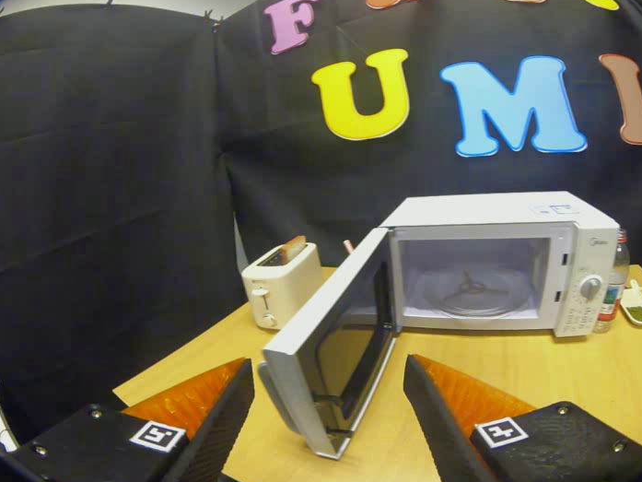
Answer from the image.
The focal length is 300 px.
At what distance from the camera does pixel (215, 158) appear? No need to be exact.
104 centimeters
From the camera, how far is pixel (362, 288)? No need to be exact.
35 centimeters
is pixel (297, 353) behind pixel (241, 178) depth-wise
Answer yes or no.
no
